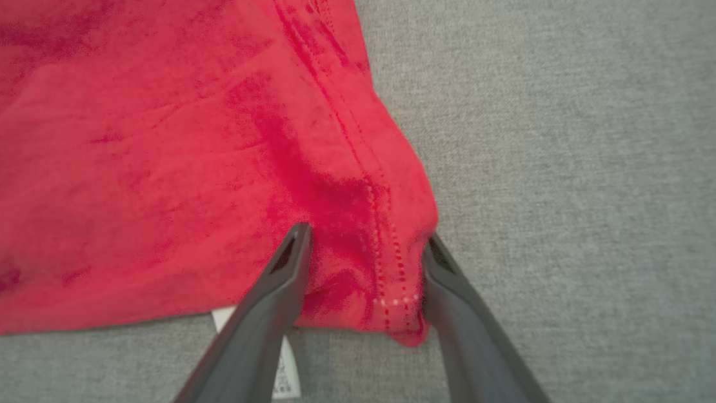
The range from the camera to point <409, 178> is 3.9 inches.
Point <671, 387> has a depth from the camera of 3.2 inches.
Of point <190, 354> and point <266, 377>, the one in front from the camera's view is point <266, 377>.
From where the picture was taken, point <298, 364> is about 3.9 inches away.
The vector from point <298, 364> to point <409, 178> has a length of 2.7 inches.
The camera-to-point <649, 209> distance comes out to 3.8 inches.
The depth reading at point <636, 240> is 3.7 inches.
